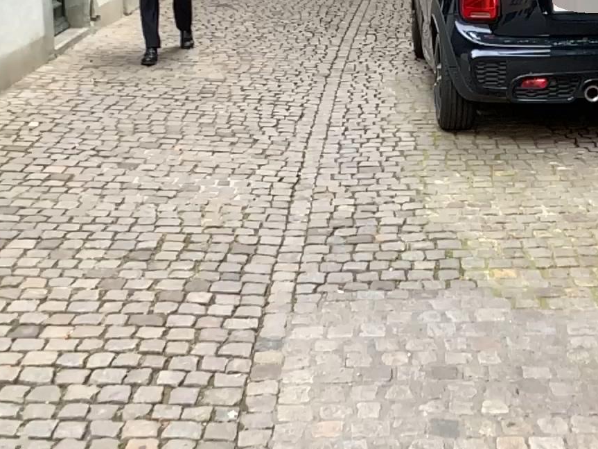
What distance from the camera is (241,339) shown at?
12.0 ft

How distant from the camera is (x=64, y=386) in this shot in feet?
11.0

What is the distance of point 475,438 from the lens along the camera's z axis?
2986mm

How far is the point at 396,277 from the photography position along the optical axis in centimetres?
414

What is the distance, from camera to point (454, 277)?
13.5ft

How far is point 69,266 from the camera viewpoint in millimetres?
4290

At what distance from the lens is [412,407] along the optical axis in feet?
10.4

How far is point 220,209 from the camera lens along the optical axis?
497 cm
